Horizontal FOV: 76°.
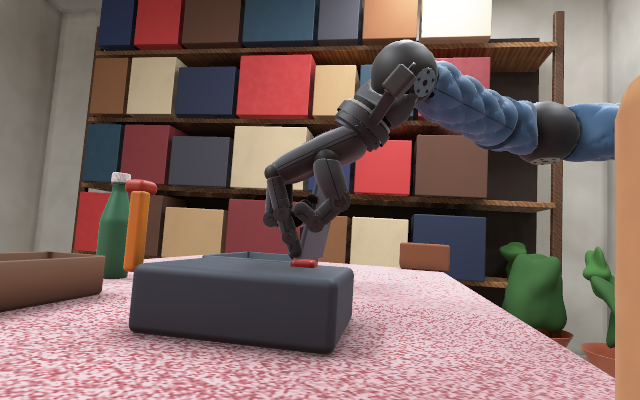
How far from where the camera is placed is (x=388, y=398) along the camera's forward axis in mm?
242

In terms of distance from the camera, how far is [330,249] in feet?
8.88

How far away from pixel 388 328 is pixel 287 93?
8.543 ft

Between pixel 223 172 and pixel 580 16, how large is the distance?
3.08 meters

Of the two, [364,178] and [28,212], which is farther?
[28,212]

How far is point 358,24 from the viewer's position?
2832mm

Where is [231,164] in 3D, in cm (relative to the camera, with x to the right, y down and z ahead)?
(-63.9, -25.6, 296.2)

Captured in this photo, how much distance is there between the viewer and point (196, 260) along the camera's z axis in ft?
1.39

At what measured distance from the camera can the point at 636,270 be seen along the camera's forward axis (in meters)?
0.05

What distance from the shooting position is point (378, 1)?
281.8cm

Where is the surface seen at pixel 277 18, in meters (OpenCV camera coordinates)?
(-0.304, -1.300, 2.936)

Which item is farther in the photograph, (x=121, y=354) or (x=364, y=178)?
(x=364, y=178)

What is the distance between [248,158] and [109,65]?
1.36 m

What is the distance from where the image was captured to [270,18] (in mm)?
2946

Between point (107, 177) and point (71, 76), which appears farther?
point (71, 76)

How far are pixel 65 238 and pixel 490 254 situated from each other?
3788 millimetres

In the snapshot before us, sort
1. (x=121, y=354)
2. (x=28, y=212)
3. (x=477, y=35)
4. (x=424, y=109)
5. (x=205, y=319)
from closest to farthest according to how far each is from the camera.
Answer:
(x=121, y=354)
(x=205, y=319)
(x=424, y=109)
(x=477, y=35)
(x=28, y=212)

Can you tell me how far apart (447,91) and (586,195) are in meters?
3.31

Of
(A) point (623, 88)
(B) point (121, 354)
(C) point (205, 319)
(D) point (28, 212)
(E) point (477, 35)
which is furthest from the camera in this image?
(D) point (28, 212)

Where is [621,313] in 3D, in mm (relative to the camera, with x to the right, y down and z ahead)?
(39, 15, 53)

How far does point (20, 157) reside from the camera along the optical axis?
3.77m

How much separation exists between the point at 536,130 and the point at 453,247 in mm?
2111

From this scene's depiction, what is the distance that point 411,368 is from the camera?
30.3 centimetres
